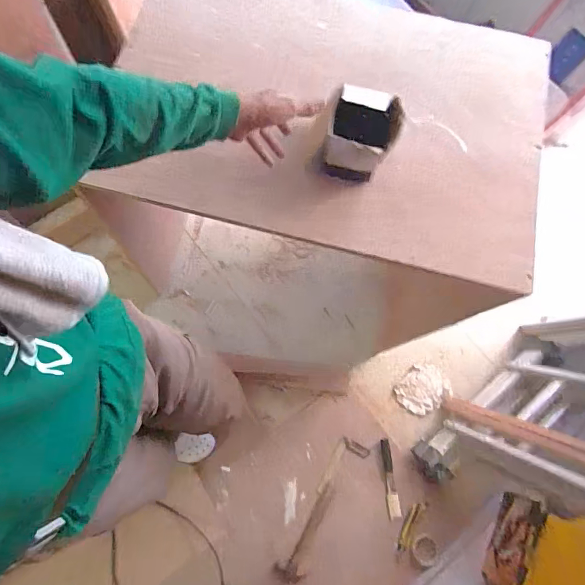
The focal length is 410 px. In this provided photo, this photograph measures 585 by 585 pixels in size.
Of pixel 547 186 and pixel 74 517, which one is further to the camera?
pixel 547 186

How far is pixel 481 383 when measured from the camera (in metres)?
1.54

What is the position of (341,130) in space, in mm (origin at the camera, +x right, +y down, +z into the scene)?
(78, -273, 701)

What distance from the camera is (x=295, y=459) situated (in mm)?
1445

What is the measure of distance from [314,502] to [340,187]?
1.11 m

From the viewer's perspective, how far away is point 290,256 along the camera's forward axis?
161.6 centimetres

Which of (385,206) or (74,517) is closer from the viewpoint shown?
(74,517)

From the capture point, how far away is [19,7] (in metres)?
1.15

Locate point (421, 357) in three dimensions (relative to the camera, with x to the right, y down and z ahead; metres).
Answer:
(0.491, 0.254, 1.651)

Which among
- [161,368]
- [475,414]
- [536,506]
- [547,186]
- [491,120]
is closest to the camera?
[161,368]

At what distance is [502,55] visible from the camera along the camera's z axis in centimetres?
91.9

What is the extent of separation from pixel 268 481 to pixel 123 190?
1.10 m

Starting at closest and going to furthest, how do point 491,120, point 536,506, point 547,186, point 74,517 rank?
point 74,517 → point 491,120 → point 536,506 → point 547,186

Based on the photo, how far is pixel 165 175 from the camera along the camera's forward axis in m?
0.76

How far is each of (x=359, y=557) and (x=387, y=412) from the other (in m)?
0.46

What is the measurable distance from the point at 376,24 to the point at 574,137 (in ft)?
4.81

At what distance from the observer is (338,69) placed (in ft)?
3.00

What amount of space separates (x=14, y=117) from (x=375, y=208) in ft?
1.97

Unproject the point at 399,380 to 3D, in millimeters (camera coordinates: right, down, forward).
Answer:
(379, 319, 1538)

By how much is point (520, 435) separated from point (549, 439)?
0.08 meters

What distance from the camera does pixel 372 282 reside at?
1.53m

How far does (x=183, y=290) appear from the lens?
1.53 meters

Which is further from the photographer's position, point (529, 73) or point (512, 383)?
point (512, 383)
